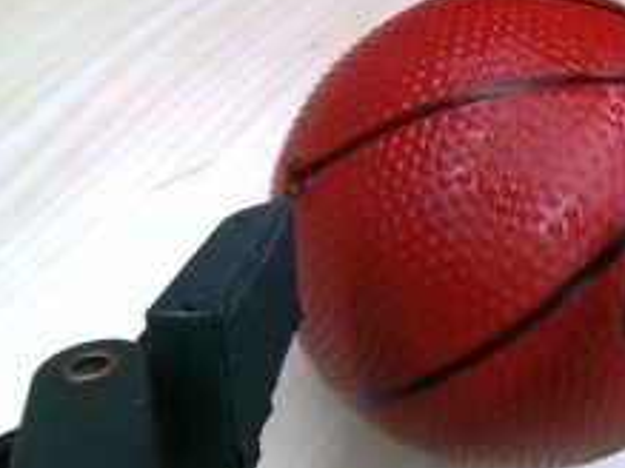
- What's the camera-distance offset of the point at (289,61) beyond the point at (249,343)?
A) 0.086 metres
B) 0.131 metres
C) 0.200 metres
D) 0.304 metres
- C
- Camera-to-point at (95,1) range?
A) 0.608 metres
B) 0.300 metres
- B
- From the camera's point of view, which is nearer: the point at (418,432) or the point at (178,460)?
A) the point at (418,432)
B) the point at (178,460)
- B
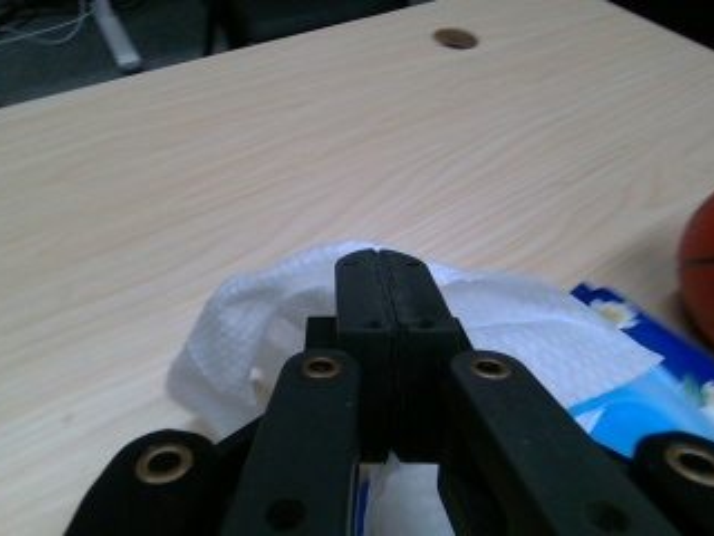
- What's the camera-distance offset of the point at (623,137) beyond the point at (293,182)?
A) 0.565 metres
B) 0.075 metres
C) 0.287 metres
D) 0.146 metres
- B
- Camera-to-point at (400,155) range?
A) 0.730 metres
B) 1.354 metres
C) 0.212 metres
D) 0.393 metres
- D
- From the camera's point of view, which is nearer: the point at (362,226) or the point at (139,52)?
A) the point at (362,226)
B) the point at (139,52)
- A
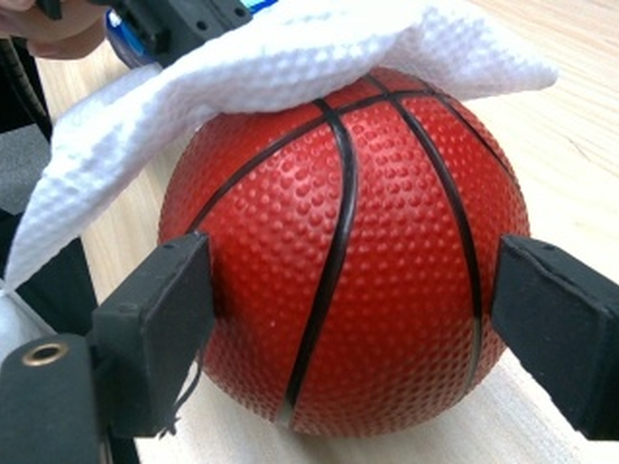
- Camera-to-point at (202,120) range?
A) 0.069 metres
B) 0.111 metres
- B
- From the camera's point of view, which is nearer: the point at (126,385) or the point at (275,145)?
A) the point at (126,385)
B) the point at (275,145)
- A
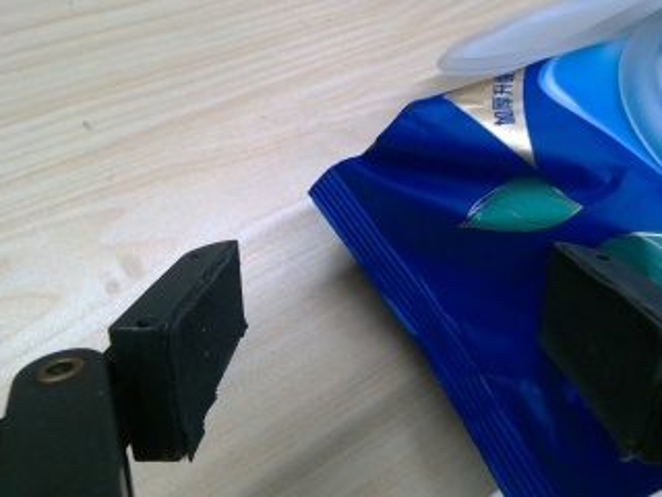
- Camera-to-point at (398,21) range?
A) 0.229 metres
B) 0.444 metres
C) 0.862 metres
D) 1.673 metres
- A
- From the camera's point of view, which is nearer: the point at (154,133) or the point at (658,458)?
A) the point at (658,458)
B) the point at (154,133)
- A
